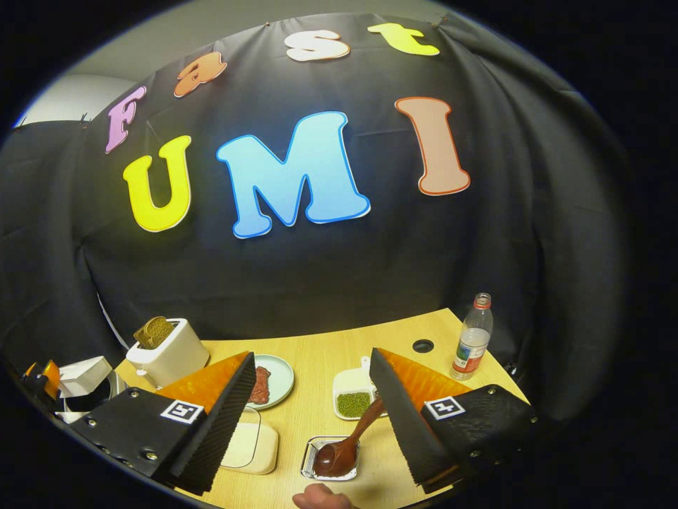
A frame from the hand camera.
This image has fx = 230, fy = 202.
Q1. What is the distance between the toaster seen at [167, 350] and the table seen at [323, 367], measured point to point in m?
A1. 0.355 metres.

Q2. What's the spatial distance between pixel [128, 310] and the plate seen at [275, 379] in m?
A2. 0.659 metres.

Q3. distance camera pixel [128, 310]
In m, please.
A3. 0.541 metres.

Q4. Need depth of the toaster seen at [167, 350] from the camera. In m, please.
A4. 0.341 metres.

